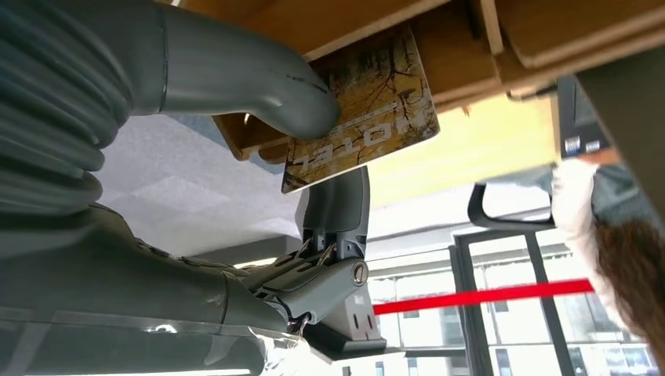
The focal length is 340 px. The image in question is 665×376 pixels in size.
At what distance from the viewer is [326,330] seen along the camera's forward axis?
1.193 metres

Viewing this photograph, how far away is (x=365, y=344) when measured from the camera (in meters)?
1.209

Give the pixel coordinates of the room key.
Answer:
(363, 106)
